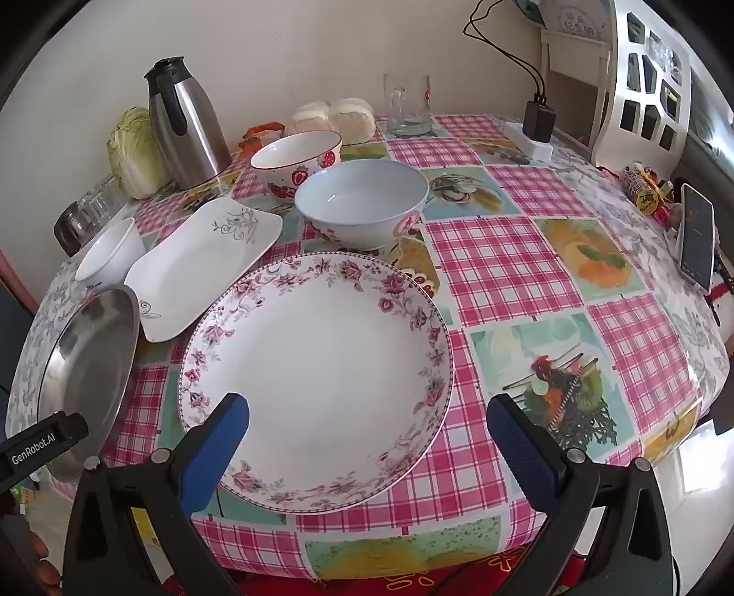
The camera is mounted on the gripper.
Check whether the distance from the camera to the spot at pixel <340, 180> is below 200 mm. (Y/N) N
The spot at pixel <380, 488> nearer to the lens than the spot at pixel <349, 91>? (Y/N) Y
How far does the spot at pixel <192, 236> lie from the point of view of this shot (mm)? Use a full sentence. The depth of the spot at pixel <192, 236> is 290 mm.
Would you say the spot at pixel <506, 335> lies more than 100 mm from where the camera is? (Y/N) Y
